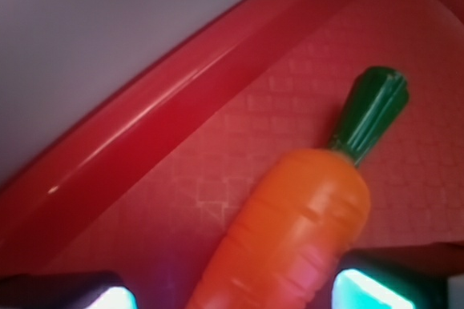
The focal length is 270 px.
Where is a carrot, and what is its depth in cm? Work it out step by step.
Position in the image: (304, 214)
Opposite edges: (248, 199), (337, 262)
Size in the image = √((337 - 248)² + (262 - 199)²) = 109 px
True size ≈ 2.8 cm
Depth = focal length × true size / size in the image = 270 × 2.8 / 109 = 6.9 cm
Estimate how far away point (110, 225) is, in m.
0.08
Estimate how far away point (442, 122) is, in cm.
10.3
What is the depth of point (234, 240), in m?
0.07
